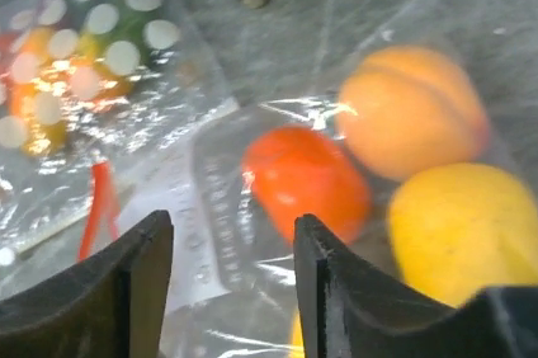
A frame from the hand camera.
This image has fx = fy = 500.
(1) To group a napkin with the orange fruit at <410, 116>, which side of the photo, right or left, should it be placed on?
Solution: right
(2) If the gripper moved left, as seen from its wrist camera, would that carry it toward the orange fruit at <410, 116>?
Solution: no
